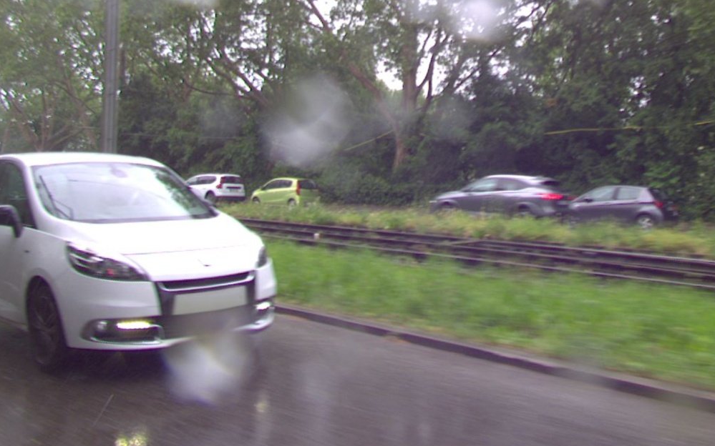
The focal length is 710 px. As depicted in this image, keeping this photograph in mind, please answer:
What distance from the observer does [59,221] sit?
231 inches

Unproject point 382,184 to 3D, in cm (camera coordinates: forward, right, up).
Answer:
(3689, 133, 197)

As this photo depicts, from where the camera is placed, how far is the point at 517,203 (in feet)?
64.2

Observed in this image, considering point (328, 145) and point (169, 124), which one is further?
point (169, 124)

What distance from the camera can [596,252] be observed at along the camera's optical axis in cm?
1324

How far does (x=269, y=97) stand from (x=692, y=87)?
93.3ft

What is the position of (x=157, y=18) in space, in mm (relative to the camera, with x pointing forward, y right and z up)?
(36451, -10050, 10090)

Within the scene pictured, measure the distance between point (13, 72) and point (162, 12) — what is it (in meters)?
22.4

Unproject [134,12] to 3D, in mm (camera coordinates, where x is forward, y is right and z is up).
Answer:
(36530, -11232, 10394)

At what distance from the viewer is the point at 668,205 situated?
20967 mm

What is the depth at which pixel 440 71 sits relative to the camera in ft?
135

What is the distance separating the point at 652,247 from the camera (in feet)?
44.7

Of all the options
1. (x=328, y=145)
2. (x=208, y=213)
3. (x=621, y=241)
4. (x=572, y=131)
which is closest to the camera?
(x=208, y=213)

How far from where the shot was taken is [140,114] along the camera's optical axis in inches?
2049

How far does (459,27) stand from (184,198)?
22016 millimetres

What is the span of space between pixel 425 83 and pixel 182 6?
1300 centimetres

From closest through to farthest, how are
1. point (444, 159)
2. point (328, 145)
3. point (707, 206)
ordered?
point (707, 206) < point (444, 159) < point (328, 145)

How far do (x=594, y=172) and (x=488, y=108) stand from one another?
5137 mm

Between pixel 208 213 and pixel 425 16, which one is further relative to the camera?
pixel 425 16

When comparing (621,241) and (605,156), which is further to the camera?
(605,156)

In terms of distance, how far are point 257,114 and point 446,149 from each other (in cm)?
1068

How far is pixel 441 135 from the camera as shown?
101ft

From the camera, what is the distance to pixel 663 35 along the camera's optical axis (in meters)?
26.1
